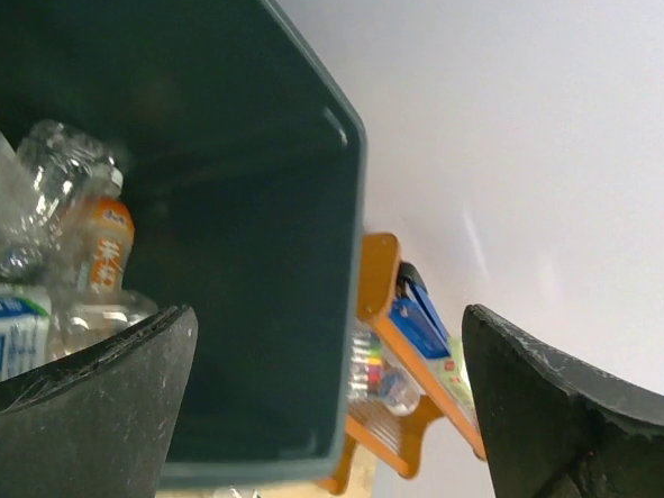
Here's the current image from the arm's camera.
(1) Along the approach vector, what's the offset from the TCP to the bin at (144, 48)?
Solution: About 9.1 inches
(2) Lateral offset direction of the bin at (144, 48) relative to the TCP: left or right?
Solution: Left
